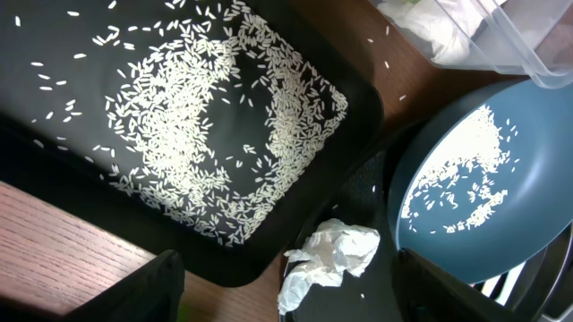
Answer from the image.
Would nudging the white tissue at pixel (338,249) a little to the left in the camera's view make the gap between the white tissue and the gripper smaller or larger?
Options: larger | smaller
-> smaller
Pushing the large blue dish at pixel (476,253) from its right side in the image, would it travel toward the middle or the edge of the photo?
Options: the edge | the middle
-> the middle
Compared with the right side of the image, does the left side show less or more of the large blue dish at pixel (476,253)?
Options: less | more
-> less
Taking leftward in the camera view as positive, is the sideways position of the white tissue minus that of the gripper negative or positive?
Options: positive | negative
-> negative
